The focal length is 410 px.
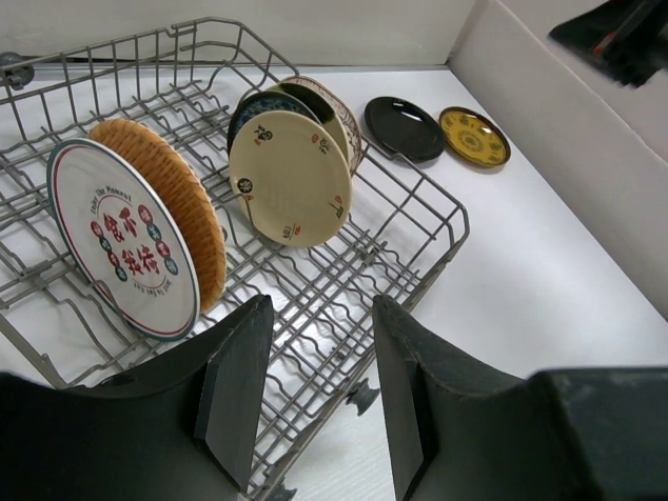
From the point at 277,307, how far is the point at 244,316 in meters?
0.34

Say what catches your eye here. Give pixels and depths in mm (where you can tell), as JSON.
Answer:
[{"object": "grey wire dish rack", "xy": [418, 225]}, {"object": "cream-gold plate", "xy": [292, 179], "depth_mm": 450}, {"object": "yellow patterned plate", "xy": [473, 136], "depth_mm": 768}]

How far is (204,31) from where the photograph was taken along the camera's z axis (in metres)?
0.60

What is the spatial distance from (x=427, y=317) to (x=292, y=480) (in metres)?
0.24

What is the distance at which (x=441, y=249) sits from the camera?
58.1cm

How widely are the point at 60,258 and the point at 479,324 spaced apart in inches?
18.93

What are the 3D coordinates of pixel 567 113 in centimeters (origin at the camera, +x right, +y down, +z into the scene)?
(43.2, -25.4, 75.7)

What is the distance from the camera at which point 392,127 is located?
2.248 ft

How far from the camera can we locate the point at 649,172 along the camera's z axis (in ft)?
2.21

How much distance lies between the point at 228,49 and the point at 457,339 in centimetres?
54.5

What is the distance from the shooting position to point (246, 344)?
10.6cm

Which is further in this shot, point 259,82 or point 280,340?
point 259,82

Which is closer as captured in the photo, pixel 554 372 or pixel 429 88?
pixel 554 372

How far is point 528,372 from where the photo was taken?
1.688 feet

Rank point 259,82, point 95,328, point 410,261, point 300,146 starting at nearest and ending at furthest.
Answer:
point 95,328 → point 300,146 → point 410,261 → point 259,82

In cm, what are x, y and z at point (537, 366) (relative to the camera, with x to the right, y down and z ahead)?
(26.3, 15.0, 52.4)

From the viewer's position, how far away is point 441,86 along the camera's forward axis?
842 millimetres

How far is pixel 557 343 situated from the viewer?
1.832 ft
